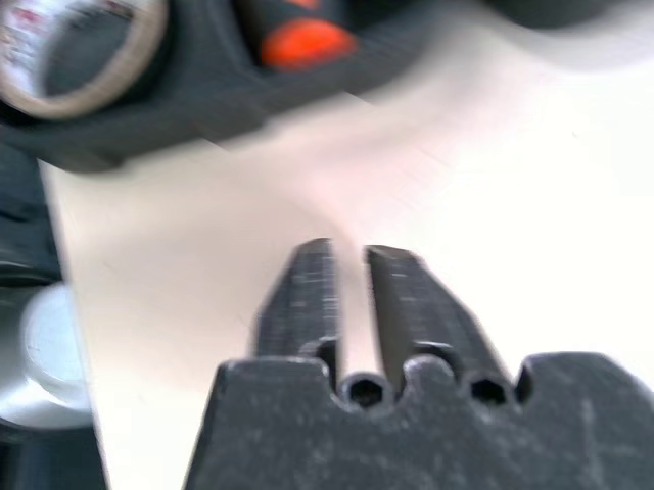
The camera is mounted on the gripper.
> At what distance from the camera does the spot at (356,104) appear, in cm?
Roughly 12.5 cm.
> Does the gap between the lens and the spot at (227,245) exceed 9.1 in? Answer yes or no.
no
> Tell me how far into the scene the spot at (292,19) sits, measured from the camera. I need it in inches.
The spot at (292,19) sits about 4.4 in away.
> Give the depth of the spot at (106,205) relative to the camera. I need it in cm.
Estimated at 12.8 cm.
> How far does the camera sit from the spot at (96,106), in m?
It's about 0.120 m away.
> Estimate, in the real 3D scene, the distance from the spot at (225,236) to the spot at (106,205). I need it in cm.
That's roughly 4.2 cm.
